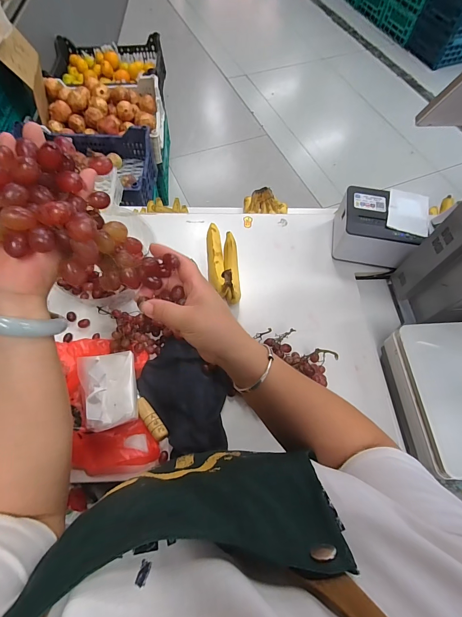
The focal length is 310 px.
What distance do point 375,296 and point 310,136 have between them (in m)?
1.94

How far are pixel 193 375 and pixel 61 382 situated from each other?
0.33 meters

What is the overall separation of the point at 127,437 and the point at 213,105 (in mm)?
2531

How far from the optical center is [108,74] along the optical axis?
1.59m

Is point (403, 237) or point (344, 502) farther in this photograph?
point (403, 237)

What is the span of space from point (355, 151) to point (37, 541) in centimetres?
241.6

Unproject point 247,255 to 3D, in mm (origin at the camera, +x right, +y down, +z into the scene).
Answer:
(41, -131, 770)

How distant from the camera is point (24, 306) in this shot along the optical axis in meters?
0.23

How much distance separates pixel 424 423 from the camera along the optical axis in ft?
1.74

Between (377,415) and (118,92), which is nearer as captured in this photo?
(377,415)

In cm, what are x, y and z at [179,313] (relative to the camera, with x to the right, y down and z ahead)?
(-5.3, 0.5, 31.9)

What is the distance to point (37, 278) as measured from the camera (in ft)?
0.76

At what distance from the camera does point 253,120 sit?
87.68 inches

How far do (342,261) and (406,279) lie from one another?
0.477 feet

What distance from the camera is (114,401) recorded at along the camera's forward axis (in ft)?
1.78

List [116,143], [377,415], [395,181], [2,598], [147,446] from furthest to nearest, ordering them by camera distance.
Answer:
1. [395,181]
2. [116,143]
3. [377,415]
4. [147,446]
5. [2,598]

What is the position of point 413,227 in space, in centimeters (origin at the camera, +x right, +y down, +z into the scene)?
(39.5, -17.5, 67.3)

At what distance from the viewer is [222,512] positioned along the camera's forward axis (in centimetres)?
21.7

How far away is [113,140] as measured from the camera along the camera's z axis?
1.27 m

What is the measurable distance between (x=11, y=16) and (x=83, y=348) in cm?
154.8

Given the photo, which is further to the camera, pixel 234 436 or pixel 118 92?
pixel 118 92

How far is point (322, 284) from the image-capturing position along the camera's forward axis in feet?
2.39

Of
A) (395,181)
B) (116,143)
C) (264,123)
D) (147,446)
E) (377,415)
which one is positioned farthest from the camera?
(264,123)
